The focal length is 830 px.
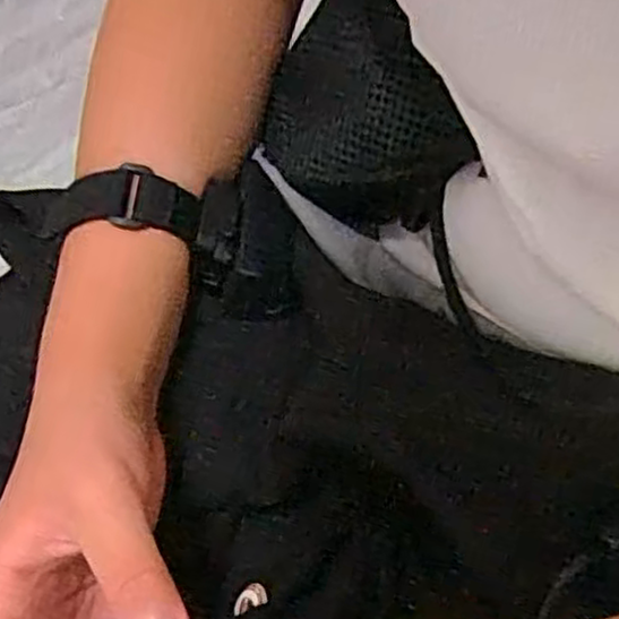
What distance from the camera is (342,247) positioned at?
376 millimetres

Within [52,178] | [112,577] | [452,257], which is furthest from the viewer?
[52,178]

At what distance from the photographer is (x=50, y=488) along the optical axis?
28.7 cm

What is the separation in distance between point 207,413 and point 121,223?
9.0 cm

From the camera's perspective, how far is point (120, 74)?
37.5 centimetres

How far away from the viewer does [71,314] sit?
1.126 feet

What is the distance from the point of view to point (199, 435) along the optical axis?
365mm

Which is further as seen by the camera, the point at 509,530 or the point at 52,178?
the point at 52,178

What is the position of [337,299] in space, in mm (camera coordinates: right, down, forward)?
(12, -3, 373)

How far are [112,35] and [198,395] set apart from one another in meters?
0.166

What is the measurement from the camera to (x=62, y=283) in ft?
1.165

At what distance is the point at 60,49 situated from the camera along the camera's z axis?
1.243 m

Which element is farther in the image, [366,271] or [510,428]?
[366,271]

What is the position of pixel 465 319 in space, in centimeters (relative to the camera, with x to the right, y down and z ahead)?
(6.4, 0.6, 35.2)

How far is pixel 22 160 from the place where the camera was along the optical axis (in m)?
1.174

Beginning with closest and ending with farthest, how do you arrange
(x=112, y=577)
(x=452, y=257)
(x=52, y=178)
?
(x=112, y=577) < (x=452, y=257) < (x=52, y=178)

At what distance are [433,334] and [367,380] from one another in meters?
0.035

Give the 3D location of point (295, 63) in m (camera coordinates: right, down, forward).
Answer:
(-0.007, -0.114, 0.413)

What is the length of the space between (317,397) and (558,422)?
10.1 centimetres

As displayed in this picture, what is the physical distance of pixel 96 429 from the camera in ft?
0.957

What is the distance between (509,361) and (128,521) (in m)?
0.166

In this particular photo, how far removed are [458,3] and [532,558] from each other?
0.197m
